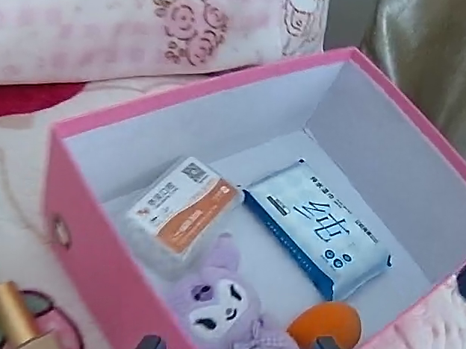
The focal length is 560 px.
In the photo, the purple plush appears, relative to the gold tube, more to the right.
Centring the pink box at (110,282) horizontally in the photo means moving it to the right.
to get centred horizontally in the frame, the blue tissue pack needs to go left.
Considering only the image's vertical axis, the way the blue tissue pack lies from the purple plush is up.
